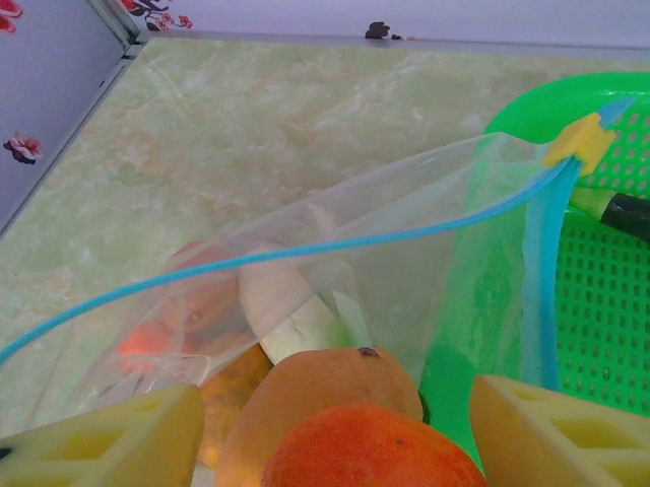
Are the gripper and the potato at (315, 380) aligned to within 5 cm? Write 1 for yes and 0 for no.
1
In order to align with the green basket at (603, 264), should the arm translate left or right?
right
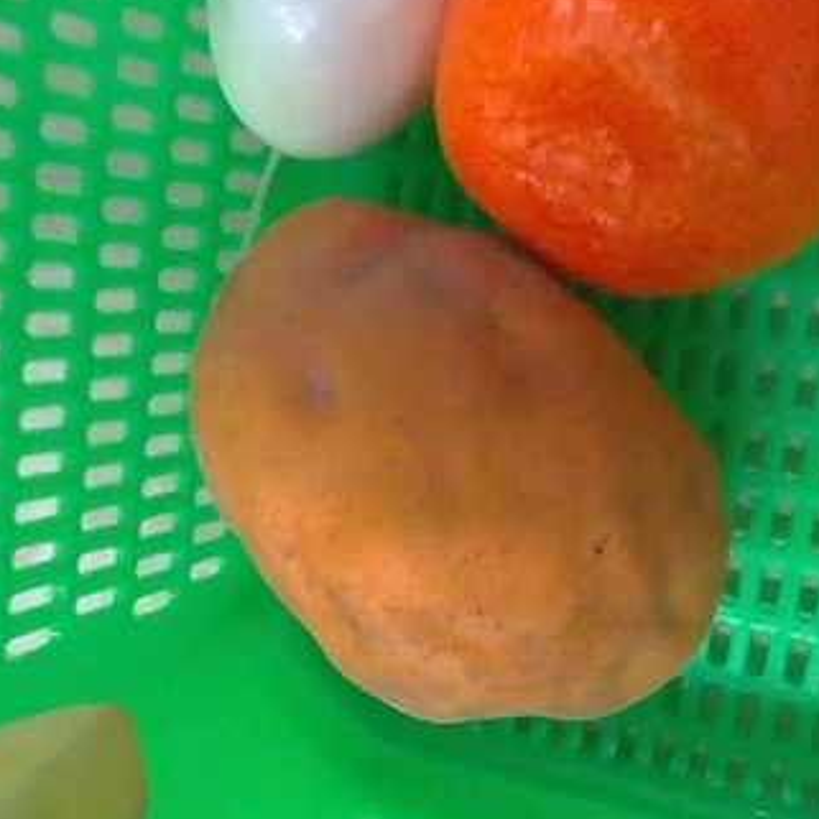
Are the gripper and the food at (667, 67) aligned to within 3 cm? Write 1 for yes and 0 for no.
0
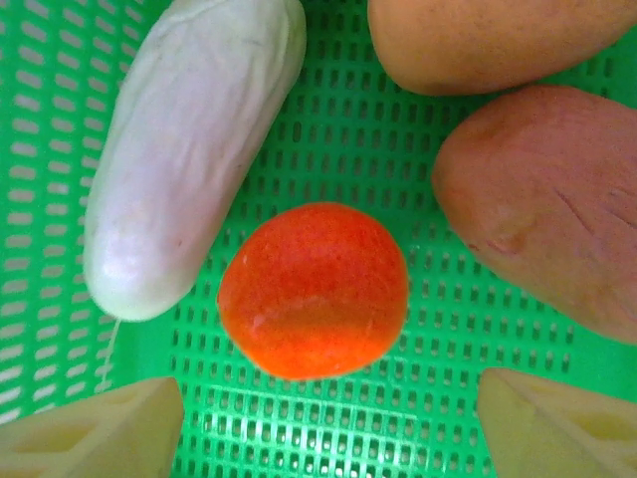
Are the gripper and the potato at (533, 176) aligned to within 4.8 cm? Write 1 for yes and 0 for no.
0
